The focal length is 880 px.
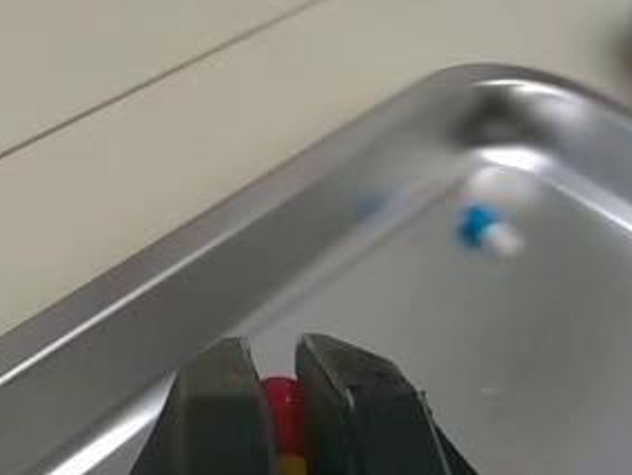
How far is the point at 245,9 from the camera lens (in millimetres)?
377

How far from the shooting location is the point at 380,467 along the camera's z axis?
0.071 metres

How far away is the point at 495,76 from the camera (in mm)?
318

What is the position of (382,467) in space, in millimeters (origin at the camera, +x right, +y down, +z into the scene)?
(5, 19, 71)

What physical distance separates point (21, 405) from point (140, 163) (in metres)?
0.120

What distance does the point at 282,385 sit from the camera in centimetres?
9.5

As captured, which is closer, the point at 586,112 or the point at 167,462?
the point at 167,462

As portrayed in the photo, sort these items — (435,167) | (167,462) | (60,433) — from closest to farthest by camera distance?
(167,462) < (60,433) < (435,167)

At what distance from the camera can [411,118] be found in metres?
0.290

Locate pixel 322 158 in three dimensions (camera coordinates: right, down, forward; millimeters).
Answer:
(2, -23, 266)

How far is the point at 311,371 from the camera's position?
0.090 m

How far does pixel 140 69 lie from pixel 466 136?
0.123 m

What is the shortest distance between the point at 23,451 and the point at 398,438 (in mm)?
143

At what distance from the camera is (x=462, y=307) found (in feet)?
0.875

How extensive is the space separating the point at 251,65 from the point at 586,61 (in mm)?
144

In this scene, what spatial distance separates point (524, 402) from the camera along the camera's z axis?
24.4cm
